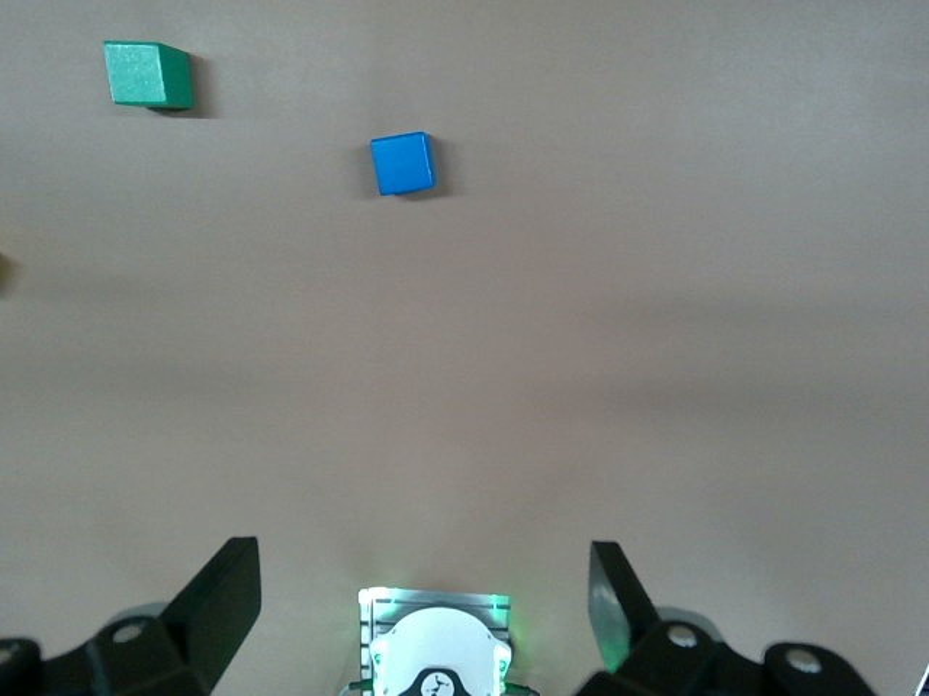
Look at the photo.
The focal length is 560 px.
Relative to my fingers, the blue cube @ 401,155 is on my left.
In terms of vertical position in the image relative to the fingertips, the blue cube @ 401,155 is further up.
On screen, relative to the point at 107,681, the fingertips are higher.
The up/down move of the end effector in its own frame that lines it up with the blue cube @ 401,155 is 0.195 metres up.
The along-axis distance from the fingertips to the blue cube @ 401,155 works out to 0.372 metres.
